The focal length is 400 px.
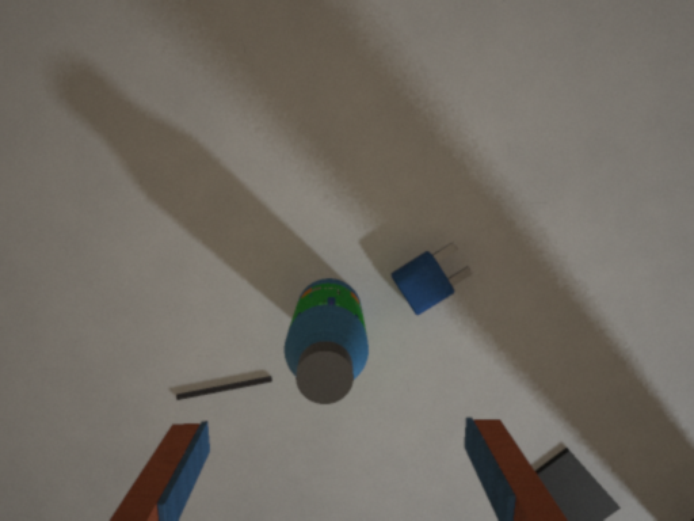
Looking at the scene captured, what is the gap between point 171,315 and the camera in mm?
314

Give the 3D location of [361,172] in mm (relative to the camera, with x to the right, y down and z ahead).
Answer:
(10, -64, 295)

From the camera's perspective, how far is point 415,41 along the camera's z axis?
0.277m

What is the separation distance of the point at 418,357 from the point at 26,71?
350 millimetres

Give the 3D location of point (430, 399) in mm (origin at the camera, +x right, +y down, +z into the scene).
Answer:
(69, 115, 333)

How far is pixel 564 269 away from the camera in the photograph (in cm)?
31.3

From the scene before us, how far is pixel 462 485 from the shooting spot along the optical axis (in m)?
0.351

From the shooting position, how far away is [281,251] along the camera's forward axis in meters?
0.305

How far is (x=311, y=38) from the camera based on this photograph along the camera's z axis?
10.85 inches

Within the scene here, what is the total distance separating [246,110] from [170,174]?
72mm

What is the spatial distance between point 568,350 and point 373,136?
9.14 inches

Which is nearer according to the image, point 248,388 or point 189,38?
point 189,38

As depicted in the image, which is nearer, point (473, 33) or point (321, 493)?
point (473, 33)

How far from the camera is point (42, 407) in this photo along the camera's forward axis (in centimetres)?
32.7

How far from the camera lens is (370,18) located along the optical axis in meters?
0.274

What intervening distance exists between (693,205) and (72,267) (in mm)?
473

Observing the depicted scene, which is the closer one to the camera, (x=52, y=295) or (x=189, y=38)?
(x=189, y=38)
